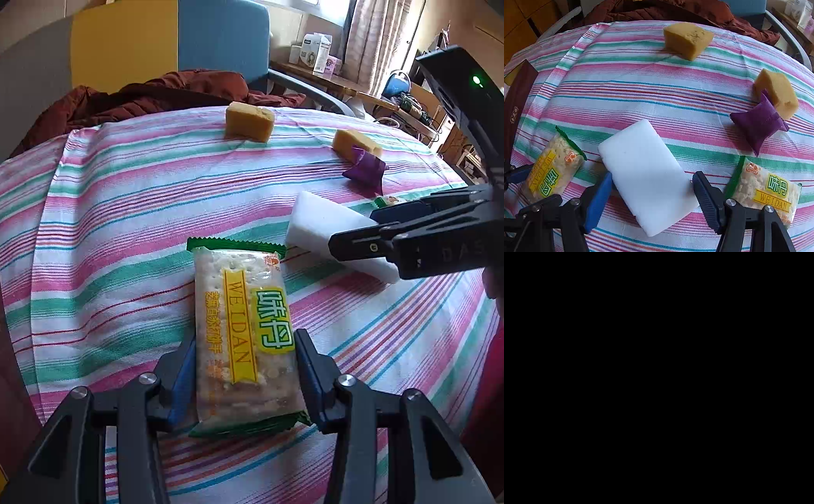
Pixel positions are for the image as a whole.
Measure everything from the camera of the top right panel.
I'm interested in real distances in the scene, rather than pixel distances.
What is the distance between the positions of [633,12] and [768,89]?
41.0 cm

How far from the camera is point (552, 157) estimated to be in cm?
12.3

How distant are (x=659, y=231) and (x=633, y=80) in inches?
7.07

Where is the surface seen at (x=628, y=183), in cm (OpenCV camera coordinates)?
(-2.5, 4.8, 11.1)

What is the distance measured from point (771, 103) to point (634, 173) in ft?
0.567

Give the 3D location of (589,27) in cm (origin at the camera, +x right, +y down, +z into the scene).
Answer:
(-18.8, -27.9, 29.8)

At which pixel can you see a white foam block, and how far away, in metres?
(645, 177), 0.113 metres

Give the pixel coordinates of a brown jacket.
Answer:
(675, 9)

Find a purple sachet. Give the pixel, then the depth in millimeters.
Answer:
(757, 123), 127 millimeters

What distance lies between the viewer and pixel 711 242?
0.322 ft

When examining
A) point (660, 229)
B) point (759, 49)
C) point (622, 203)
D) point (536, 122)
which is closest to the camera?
point (660, 229)

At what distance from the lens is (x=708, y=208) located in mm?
76

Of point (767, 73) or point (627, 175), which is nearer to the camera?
point (627, 175)

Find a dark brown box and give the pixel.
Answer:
(512,111)

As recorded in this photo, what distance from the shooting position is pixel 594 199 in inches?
2.89

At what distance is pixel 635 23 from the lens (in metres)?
0.276

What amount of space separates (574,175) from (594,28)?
0.360 metres

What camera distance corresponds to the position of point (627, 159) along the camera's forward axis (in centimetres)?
12.0

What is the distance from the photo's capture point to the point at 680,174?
11.6 cm

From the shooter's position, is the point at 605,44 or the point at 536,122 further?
the point at 605,44

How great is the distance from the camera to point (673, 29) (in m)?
0.188
